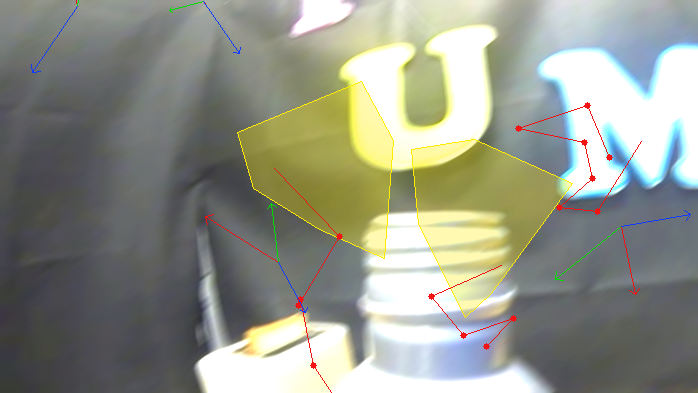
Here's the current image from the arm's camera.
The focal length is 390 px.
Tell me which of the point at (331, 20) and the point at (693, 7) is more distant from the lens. point at (331, 20)
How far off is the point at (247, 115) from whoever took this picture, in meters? 1.011
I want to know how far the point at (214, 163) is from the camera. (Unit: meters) 1.067
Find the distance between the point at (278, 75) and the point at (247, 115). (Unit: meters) 0.141
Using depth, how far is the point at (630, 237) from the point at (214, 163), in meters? 1.014
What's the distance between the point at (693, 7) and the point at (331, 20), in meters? 0.820
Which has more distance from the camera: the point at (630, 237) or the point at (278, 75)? point at (278, 75)
